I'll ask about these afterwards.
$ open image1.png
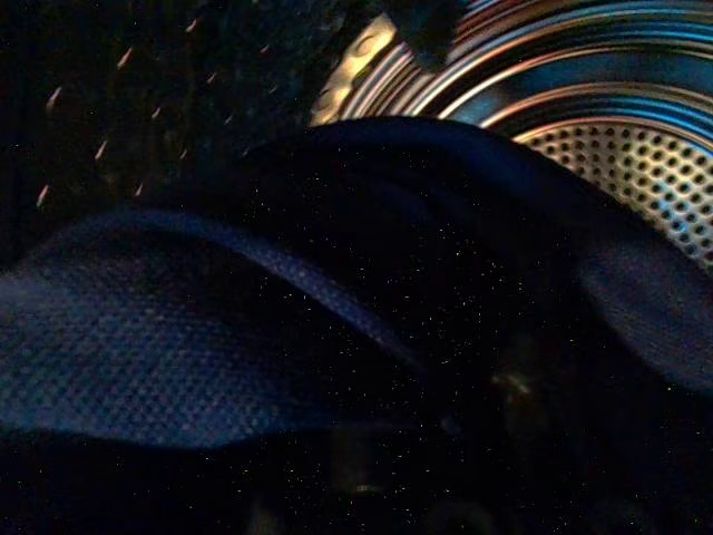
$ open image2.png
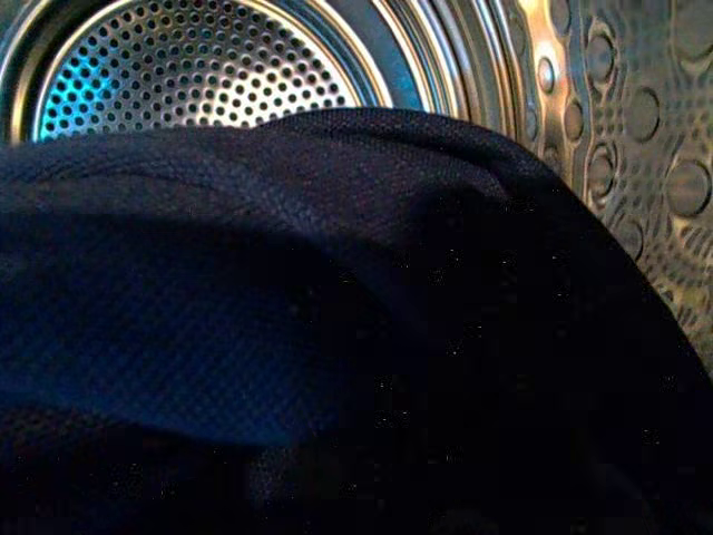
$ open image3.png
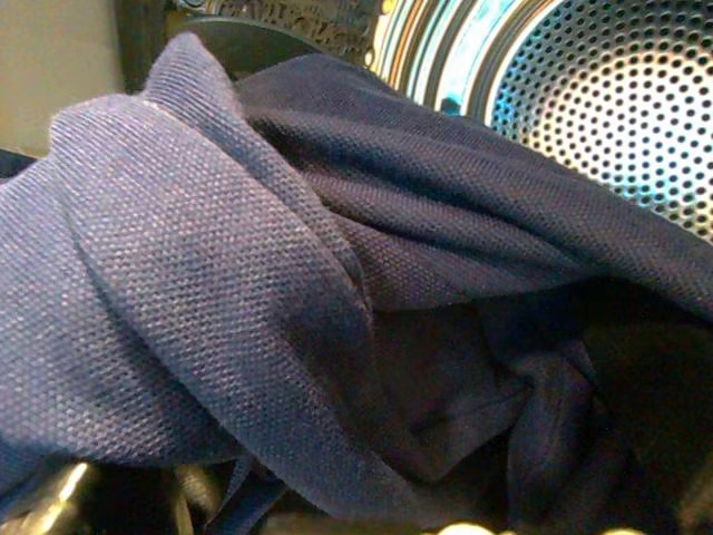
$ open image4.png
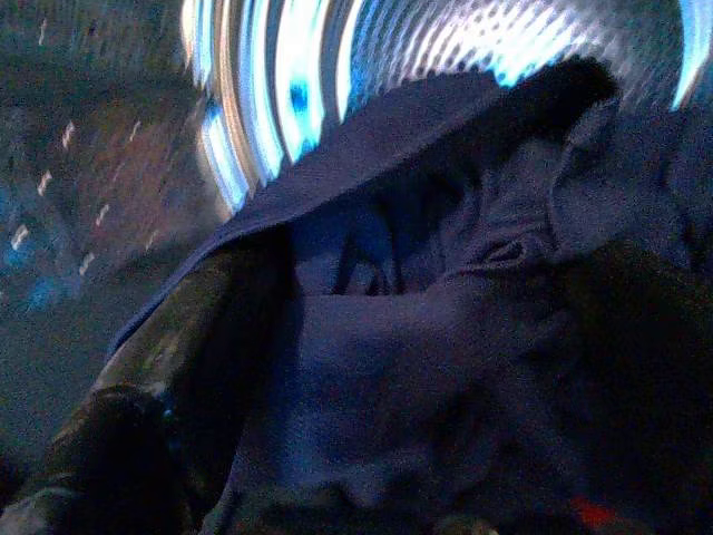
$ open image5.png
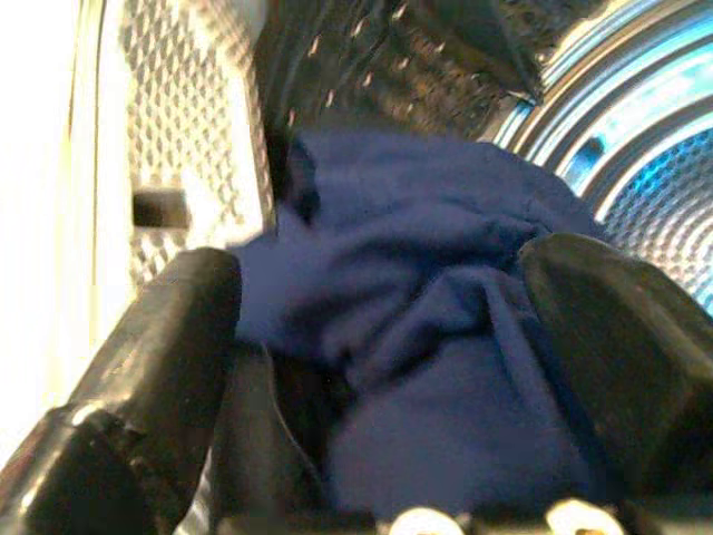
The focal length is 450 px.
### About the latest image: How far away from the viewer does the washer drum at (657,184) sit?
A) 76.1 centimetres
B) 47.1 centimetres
B

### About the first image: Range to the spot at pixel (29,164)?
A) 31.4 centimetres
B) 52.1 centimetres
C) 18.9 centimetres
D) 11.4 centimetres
C

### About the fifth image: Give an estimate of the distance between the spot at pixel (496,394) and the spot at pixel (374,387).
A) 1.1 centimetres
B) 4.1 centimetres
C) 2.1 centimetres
B

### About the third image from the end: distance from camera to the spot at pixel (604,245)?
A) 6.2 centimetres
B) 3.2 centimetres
A

